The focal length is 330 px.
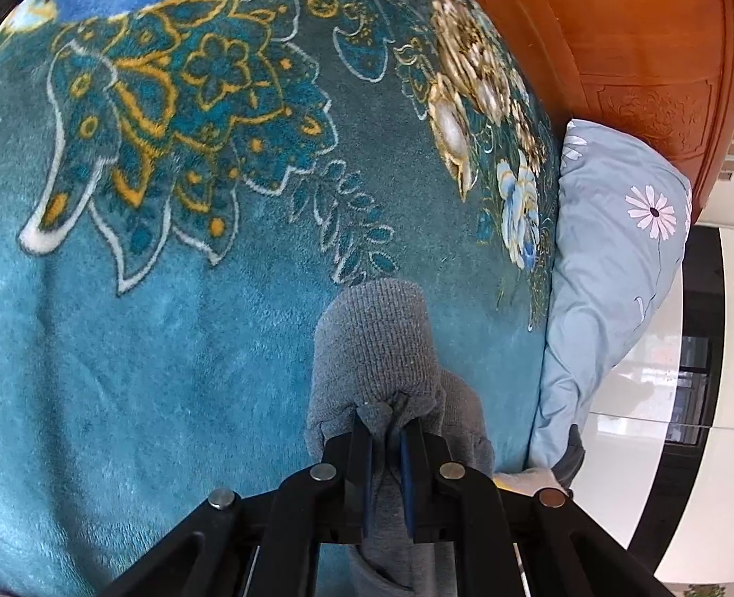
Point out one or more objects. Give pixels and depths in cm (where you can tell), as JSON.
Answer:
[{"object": "wooden headboard", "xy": [632, 51]}, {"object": "pale blue pillow", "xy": [611, 279], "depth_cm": 50.9}, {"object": "teal floral blanket", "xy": [144, 332], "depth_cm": 9.5}, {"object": "grey knit garment", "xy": [378, 343], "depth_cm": 11.6}]

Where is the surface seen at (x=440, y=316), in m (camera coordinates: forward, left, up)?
(0.246, -0.056, -0.014)

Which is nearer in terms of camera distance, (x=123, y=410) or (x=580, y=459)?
(x=123, y=410)

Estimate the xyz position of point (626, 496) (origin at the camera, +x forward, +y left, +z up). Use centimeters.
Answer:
(111.1, -142.5, -105.5)

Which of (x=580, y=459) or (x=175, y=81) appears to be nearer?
(x=175, y=81)

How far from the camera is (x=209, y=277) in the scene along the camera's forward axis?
11.4 centimetres

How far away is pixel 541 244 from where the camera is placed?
1.633ft

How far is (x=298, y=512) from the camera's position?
2.34 inches

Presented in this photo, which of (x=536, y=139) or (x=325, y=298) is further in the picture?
(x=536, y=139)

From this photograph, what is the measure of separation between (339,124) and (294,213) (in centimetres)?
6.2

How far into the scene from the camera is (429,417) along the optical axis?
0.365ft

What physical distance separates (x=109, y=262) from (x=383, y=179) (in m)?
0.15

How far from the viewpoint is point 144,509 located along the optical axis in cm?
8.6

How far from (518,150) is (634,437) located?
5.520 ft

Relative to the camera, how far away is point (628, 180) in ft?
1.65

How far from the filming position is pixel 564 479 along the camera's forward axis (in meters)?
0.47

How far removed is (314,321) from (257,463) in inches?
2.86

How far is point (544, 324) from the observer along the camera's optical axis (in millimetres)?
524
